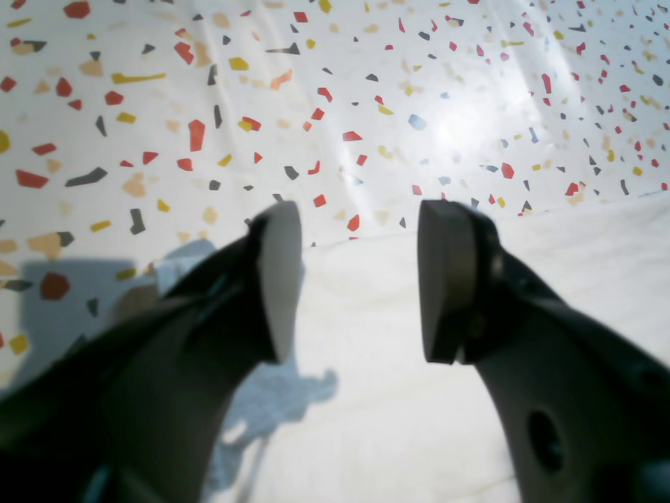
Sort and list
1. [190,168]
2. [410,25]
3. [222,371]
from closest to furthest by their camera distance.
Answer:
[222,371], [190,168], [410,25]

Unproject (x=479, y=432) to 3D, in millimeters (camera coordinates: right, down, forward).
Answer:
(90, 113, 227)

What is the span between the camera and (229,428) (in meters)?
0.202

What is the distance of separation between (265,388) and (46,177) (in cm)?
16.1

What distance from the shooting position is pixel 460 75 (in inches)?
11.95

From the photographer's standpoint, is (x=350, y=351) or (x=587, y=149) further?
(x=587, y=149)

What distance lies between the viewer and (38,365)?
190 millimetres

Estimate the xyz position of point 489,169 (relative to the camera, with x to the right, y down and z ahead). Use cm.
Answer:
(12.1, -6.4, 28.6)

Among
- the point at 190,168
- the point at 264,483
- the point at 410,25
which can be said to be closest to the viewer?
the point at 264,483

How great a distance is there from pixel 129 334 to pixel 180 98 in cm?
21.5

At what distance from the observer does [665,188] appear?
1.073ft

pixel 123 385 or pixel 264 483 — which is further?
pixel 264 483

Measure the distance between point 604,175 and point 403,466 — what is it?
0.960 feet

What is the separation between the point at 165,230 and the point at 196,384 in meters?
0.164

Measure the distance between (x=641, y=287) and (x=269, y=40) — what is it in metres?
0.344

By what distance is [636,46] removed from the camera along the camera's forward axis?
374mm

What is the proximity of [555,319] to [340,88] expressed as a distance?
0.249m

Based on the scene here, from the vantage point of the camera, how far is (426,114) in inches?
11.26

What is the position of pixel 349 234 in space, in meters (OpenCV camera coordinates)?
(0.010, -0.011, 0.245)

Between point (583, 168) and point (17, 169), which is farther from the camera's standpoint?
point (583, 168)

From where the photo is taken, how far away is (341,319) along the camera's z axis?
22.9 cm

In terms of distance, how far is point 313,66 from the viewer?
27.3 cm

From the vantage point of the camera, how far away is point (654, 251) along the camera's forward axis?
30.1 cm
